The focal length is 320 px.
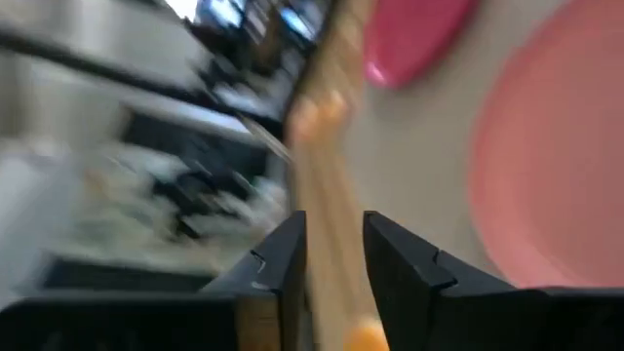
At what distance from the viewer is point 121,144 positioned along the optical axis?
2745 mm

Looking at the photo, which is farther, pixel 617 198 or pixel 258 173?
pixel 258 173

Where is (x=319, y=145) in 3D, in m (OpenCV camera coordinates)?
(0.015, -0.053, 0.561)

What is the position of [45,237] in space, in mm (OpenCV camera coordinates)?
(-1890, 441, 2232)

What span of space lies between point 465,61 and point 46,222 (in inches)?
113.83

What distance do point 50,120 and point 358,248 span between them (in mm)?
2958

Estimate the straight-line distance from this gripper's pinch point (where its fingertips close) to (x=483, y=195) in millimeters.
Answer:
138

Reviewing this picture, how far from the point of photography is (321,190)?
0.51m

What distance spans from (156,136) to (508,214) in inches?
127.96

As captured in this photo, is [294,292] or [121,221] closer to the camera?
[294,292]

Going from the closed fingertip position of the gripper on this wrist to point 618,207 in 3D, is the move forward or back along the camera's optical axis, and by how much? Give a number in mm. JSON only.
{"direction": "forward", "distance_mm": 41}

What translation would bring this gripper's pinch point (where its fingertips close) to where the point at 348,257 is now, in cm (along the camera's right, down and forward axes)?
(3.6, 8.2, 28.0)

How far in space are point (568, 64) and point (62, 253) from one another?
2844 millimetres

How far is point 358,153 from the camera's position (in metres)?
0.42

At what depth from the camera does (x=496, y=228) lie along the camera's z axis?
0.19m

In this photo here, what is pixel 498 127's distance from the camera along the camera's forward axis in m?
0.21

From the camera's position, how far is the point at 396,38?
0.39 meters

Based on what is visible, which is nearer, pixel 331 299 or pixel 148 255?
pixel 331 299

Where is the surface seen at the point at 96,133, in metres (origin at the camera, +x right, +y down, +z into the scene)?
(-1.761, -0.349, 2.577)

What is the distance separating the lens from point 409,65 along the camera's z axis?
340 mm

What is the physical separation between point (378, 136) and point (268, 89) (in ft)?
1.64

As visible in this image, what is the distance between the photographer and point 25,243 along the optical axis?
2.17 m

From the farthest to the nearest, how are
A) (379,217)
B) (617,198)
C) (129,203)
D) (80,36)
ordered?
(129,203)
(80,36)
(617,198)
(379,217)

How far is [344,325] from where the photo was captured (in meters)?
0.36

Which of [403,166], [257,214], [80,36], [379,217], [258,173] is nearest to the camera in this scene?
[379,217]

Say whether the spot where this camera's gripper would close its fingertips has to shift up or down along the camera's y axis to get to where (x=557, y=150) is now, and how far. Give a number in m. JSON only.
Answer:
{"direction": "up", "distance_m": 0.033}

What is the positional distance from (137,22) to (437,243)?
9.428 ft
